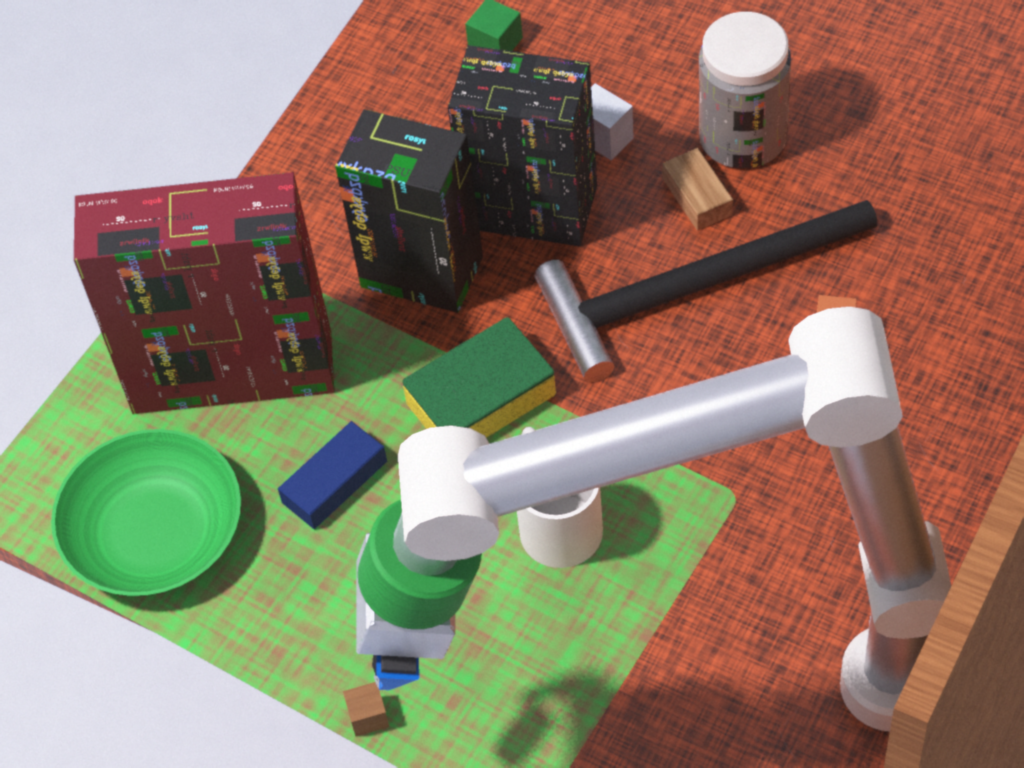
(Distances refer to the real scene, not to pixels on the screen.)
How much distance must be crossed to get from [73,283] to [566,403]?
1.315 m

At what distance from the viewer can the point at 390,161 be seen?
1854 millimetres

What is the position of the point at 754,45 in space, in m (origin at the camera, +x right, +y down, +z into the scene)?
(0.200, -0.280, 1.948)

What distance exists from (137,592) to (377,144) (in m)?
0.397

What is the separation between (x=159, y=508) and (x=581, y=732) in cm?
39.1

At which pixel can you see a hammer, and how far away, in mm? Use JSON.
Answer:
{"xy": [682, 281], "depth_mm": 1950}

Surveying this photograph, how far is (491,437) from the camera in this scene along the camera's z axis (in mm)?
1909

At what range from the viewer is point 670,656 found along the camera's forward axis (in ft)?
5.886

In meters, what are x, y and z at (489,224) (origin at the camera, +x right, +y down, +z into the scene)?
(-0.019, -0.136, 2.008)

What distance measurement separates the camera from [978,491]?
1.853m

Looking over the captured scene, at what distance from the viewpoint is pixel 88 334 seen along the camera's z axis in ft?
9.940

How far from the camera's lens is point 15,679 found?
2.771 meters

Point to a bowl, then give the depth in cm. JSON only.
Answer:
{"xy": [145, 512], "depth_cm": 188.8}

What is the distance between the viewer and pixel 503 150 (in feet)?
6.284

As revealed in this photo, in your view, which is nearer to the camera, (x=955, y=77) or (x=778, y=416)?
(x=778, y=416)

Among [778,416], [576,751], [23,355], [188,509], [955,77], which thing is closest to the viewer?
[778,416]

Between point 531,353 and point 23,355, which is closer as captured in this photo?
point 531,353

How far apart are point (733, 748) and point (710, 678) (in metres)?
0.059

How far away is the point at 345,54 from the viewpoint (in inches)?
84.16
